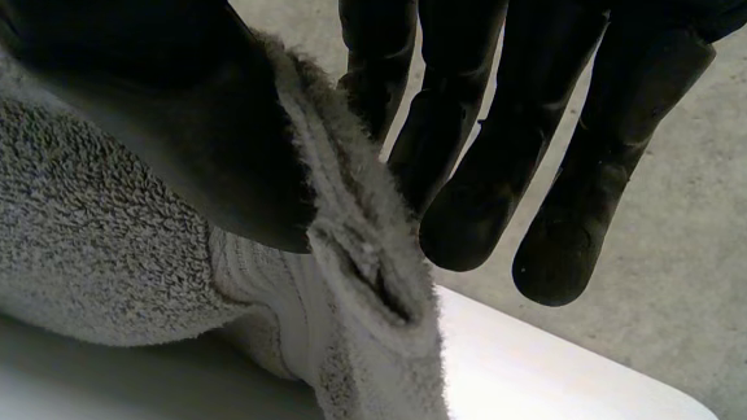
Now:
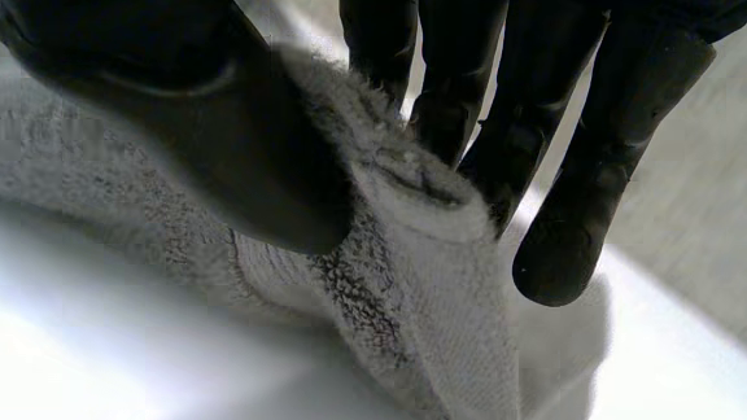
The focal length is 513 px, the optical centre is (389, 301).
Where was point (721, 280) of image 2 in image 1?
[493, 276]
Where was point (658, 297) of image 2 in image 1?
[450, 301]
